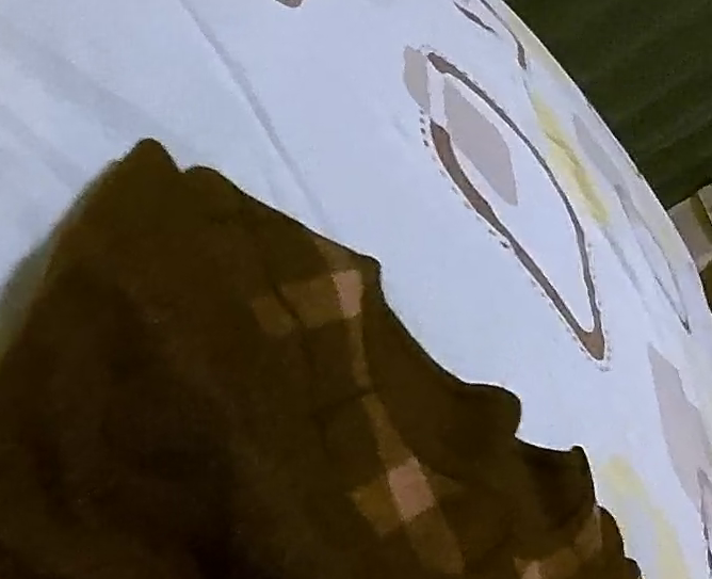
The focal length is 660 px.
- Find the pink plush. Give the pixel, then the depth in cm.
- I don't see any pink plush in this image.
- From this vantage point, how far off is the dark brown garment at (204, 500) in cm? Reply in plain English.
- Seen from the camera, the dark brown garment at (204, 500) lies at a depth of 14.8 cm.
